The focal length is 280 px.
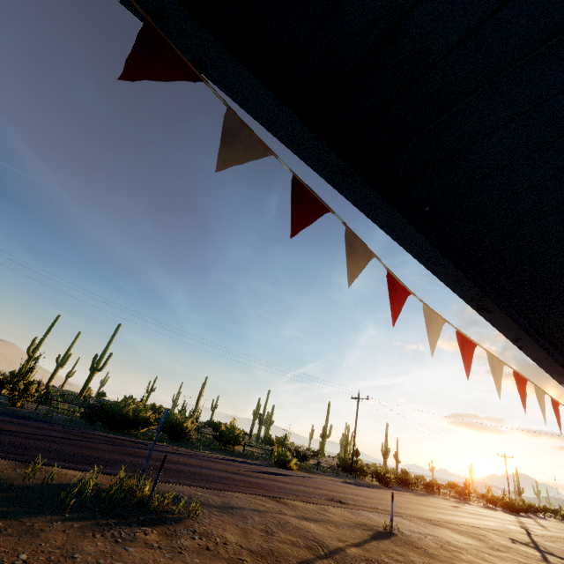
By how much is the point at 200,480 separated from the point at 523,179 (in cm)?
1092

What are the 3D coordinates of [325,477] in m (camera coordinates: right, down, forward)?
(3.41, 15.24, 22.02)

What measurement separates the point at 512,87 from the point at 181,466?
517 inches

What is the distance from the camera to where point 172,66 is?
138 cm

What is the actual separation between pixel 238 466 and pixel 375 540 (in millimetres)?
8569

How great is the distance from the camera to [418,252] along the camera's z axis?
9.21 feet

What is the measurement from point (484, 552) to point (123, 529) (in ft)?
41.9

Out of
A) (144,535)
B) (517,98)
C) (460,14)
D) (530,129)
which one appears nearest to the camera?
(460,14)

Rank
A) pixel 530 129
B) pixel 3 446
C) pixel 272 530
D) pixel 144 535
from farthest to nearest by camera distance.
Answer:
pixel 3 446, pixel 272 530, pixel 144 535, pixel 530 129

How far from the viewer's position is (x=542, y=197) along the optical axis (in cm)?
234

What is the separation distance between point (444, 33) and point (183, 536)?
739 centimetres

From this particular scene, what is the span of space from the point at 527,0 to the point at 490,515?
3830 centimetres

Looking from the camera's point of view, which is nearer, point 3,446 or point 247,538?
point 247,538

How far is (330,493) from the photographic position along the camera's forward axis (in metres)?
13.4

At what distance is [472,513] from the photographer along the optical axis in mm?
23000

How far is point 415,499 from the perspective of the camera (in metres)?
22.4

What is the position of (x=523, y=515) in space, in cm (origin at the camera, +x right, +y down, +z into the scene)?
(3429, 3329, 4012)

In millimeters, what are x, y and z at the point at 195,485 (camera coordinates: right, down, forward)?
(-2554, 5976, 8297)

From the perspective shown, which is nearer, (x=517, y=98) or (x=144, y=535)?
(x=517, y=98)

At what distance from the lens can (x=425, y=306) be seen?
2.34m

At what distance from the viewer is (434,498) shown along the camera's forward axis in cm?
2952

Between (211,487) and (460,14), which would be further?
(211,487)

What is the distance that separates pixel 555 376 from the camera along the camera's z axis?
178 inches
